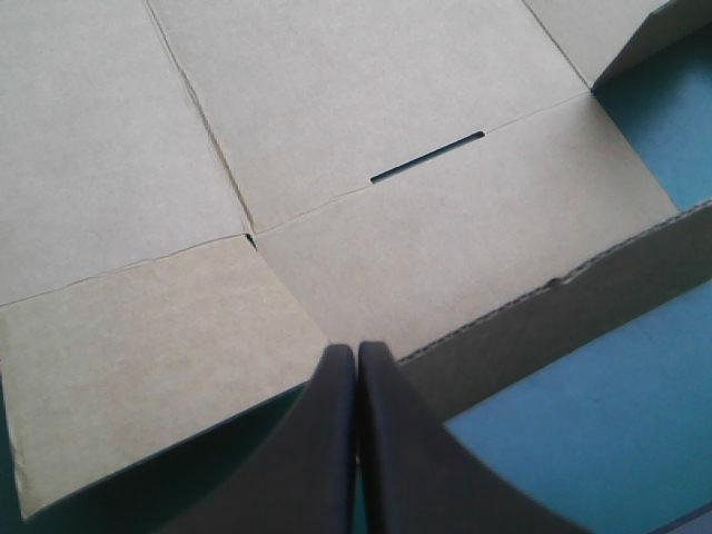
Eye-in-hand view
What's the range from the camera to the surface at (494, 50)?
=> 0.276 metres from the camera.
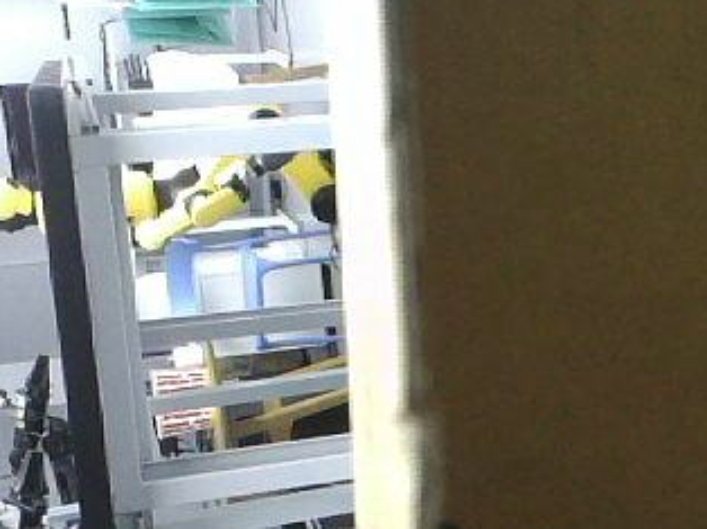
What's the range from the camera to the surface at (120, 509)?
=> 1.798 metres from the camera.
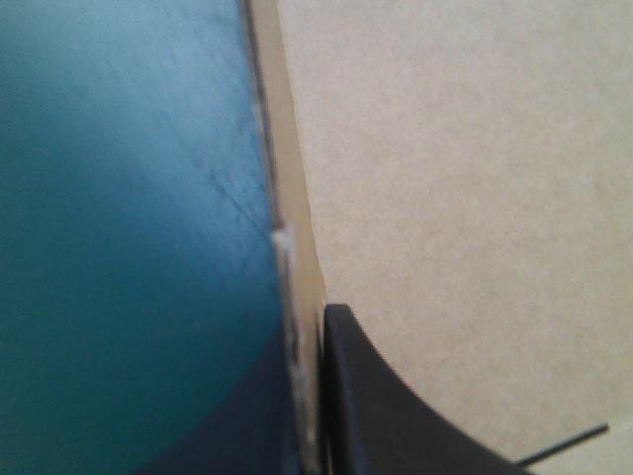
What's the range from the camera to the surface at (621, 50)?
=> 0.253 metres from the camera.
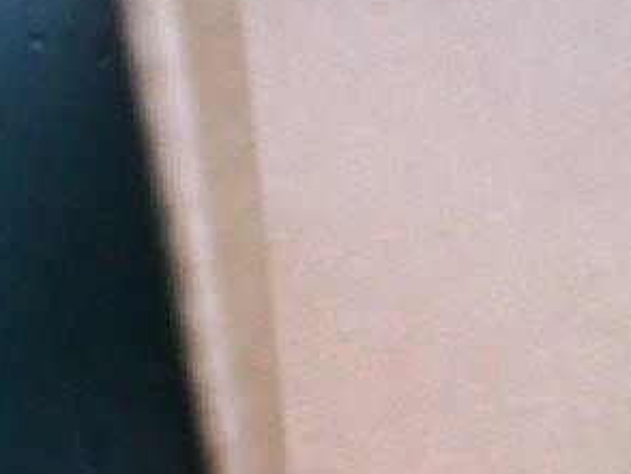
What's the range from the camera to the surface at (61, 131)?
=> 0.158 metres from the camera.
